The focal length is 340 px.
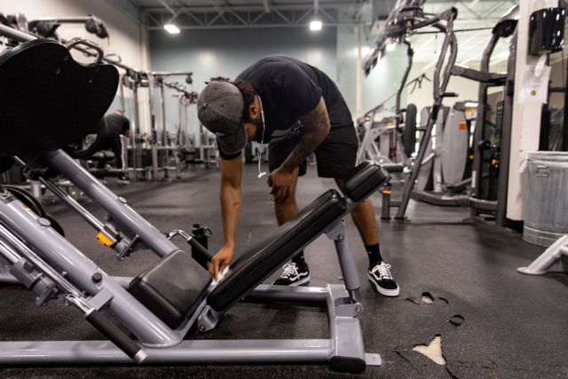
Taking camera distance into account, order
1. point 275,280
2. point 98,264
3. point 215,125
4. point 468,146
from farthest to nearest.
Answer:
point 468,146, point 98,264, point 275,280, point 215,125

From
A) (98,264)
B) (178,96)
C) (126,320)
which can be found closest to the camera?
(126,320)

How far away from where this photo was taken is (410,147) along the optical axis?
393 cm

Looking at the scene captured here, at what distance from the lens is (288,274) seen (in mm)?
1614

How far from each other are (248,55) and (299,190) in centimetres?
730

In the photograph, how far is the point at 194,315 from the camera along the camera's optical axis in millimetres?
1118

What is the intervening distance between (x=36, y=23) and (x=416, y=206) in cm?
414

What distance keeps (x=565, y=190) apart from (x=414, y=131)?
1.93 meters

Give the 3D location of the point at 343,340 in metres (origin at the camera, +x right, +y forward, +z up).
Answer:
(0.18, 1.02, -0.45)

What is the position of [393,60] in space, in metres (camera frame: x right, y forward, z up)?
(3.10, 9.68, 3.64)

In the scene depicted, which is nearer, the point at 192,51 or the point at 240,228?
the point at 240,228

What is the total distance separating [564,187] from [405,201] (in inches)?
43.8

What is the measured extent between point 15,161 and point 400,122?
420 centimetres

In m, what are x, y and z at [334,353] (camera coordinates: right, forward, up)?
(0.14, 0.97, -0.47)

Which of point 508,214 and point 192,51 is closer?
point 508,214

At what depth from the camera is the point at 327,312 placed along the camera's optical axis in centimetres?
131

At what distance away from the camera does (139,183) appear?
5961 mm

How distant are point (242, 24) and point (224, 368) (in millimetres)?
11177

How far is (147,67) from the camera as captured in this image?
35.1 feet

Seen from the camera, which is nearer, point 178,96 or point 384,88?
point 178,96

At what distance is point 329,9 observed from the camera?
1018 centimetres

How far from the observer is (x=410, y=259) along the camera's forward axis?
2014 millimetres

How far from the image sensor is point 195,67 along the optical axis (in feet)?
35.4
